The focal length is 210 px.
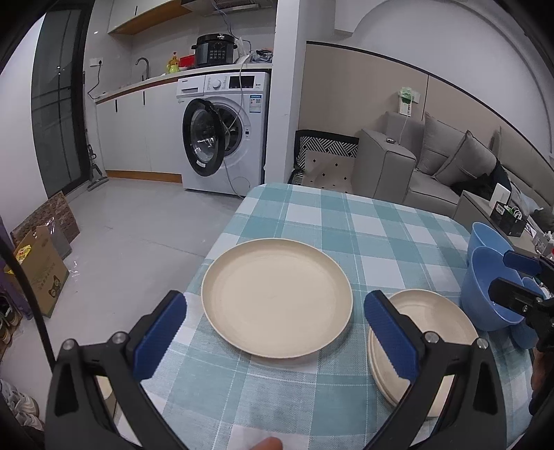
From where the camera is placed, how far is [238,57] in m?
1.16

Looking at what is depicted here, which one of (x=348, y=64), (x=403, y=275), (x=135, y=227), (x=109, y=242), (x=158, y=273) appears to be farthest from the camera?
(x=348, y=64)

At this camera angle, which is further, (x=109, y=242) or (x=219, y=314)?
(x=109, y=242)

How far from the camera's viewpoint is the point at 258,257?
0.33 metres

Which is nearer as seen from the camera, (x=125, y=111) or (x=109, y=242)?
(x=109, y=242)

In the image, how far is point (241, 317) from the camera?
0.820 ft

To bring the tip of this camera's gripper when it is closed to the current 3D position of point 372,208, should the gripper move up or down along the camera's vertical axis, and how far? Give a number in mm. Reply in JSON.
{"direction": "up", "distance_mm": 91}

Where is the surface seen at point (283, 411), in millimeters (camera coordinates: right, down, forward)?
(8, 185, 157)

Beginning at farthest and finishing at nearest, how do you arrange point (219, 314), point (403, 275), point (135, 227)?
point (135, 227)
point (403, 275)
point (219, 314)

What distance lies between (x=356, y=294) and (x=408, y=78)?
1837 mm

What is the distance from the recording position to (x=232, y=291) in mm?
279

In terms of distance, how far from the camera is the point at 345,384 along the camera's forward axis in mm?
182

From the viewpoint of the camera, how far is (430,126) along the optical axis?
1.10 meters

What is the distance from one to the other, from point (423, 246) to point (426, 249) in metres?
0.01

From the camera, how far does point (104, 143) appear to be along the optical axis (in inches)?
59.79

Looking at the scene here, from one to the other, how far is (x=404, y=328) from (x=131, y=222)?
1493mm

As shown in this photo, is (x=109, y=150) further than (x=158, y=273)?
Yes

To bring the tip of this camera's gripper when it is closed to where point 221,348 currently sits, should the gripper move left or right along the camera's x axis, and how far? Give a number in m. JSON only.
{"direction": "left", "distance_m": 0.062}

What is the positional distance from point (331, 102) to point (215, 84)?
0.93 m

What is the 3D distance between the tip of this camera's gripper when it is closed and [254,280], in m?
0.18

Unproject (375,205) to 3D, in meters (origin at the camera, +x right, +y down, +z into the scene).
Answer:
(0.278, -0.068, 0.539)

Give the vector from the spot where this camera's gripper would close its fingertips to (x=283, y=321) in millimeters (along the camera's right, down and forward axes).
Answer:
(11, 82, 122)

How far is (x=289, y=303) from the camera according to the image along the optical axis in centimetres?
27.5

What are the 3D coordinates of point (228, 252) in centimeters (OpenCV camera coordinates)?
(-7.1, 3.4, 31.3)

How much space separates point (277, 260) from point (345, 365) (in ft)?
0.62

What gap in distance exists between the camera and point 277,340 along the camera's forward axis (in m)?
0.23

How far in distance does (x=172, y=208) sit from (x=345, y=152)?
56.32 inches
